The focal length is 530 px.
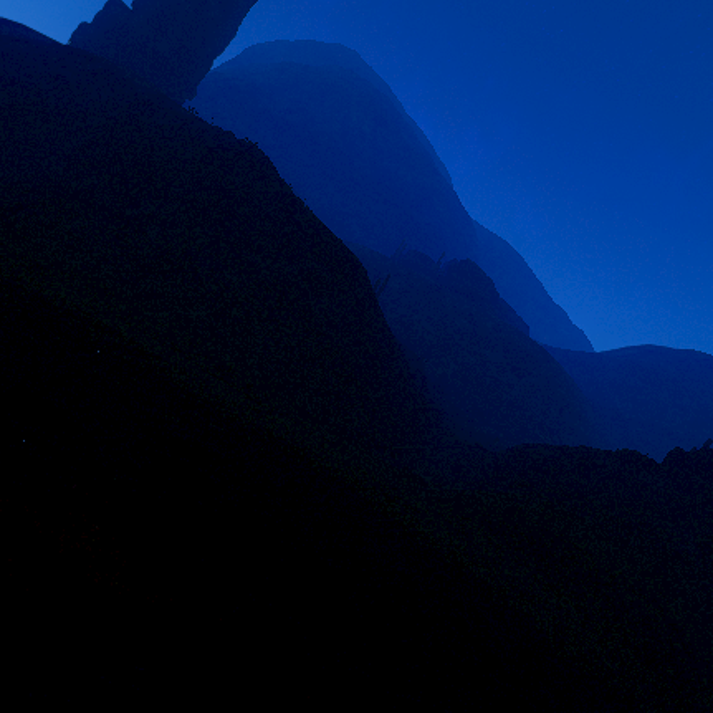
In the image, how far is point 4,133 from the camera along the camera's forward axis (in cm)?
2835

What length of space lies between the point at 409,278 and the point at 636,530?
46.9 meters

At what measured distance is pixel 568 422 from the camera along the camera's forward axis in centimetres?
6052

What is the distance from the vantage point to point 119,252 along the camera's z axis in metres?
23.2

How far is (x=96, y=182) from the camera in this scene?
25892mm

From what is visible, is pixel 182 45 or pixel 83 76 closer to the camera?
pixel 83 76

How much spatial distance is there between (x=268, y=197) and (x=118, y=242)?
1206cm

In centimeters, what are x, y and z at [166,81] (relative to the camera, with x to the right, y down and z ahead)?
(-1966, -2825, 5325)

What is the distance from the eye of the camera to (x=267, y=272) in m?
27.3

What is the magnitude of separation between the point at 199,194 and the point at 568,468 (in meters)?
24.6

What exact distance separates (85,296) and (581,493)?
2260 cm

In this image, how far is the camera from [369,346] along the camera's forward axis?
30.4 meters

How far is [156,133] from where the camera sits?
34.3 metres

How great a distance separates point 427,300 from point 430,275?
9.58 meters

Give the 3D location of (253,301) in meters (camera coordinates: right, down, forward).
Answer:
(-5.15, -2.72, 26.03)

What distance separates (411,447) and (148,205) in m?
19.0

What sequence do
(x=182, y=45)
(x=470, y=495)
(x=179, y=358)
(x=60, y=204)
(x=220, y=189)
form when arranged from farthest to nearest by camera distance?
(x=182, y=45) → (x=220, y=189) → (x=60, y=204) → (x=470, y=495) → (x=179, y=358)

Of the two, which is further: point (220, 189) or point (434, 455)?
point (434, 455)

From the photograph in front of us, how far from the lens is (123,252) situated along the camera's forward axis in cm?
2329

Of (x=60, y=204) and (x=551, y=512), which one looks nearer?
(x=551, y=512)

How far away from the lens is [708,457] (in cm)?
2991

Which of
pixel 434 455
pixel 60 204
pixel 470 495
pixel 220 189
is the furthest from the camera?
pixel 434 455

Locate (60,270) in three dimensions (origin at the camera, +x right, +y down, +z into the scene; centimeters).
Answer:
(-1077, -313, 1855)
